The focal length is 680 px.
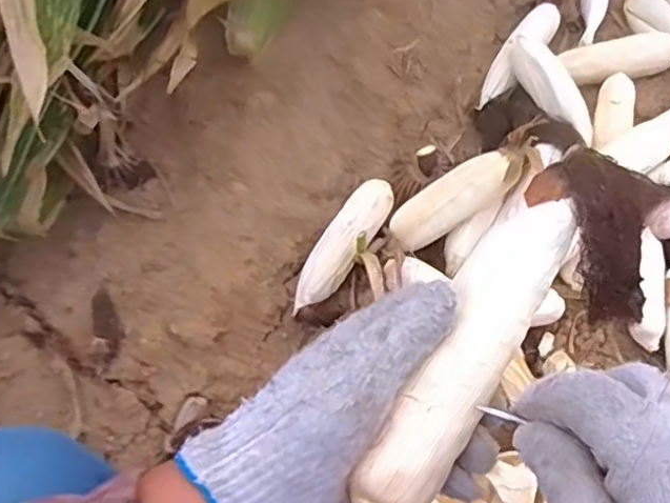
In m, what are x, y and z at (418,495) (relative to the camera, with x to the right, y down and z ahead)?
(0.040, 0.115, 0.317)

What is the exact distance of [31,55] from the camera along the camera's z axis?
28.55 inches

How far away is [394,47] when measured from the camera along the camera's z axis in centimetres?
101.3

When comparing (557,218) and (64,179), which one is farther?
(64,179)

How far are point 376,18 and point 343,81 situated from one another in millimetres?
115

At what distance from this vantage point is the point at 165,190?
0.954 meters

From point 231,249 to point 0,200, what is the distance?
0.900 ft

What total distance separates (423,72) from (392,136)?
0.123 metres

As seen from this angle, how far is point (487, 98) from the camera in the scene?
999mm

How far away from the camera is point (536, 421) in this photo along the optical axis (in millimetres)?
301

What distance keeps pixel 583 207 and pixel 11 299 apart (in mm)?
796

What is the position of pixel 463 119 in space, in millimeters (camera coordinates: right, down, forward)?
(191, -194, 1000)

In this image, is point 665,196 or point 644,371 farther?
point 665,196

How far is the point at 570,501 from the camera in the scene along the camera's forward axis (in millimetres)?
276

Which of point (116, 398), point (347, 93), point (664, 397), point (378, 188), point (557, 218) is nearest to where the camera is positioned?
point (664, 397)

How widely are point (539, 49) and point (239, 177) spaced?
456mm

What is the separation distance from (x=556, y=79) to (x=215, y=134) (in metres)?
0.480

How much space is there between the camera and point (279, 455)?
31.0cm

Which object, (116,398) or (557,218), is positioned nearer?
(557,218)

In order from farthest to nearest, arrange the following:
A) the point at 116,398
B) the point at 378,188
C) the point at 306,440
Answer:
the point at 378,188, the point at 116,398, the point at 306,440

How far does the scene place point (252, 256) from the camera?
0.914m

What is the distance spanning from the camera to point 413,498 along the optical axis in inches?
12.49

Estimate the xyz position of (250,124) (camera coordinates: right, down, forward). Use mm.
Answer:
(-111, -174, 984)
